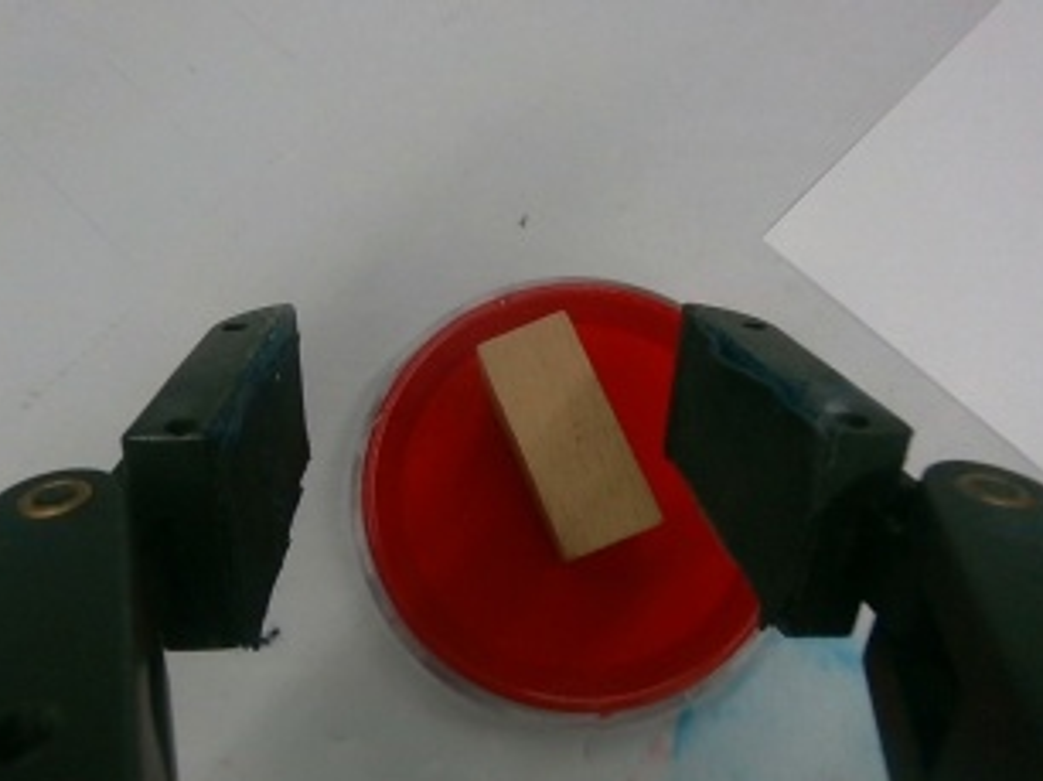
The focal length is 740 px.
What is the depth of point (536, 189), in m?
0.16
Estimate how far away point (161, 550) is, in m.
0.08
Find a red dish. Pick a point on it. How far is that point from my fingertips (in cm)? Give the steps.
Where the fingertips would meet: pixel (483, 377), depth ≈ 10.8 cm
Red dish: pixel (485, 564), depth ≈ 13.0 cm
Ahead = object depth - fingertip depth = 13.0 - 10.8 = 2.2 cm
Right of the fingertips ≈ 0.1 cm
Down from the fingertips ≈ 3.2 cm
Distance = √(ahead² + right² + down²) = √(2.2² + 0.1² + 3.2²) = 3.9 cm
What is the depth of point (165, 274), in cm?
16.3
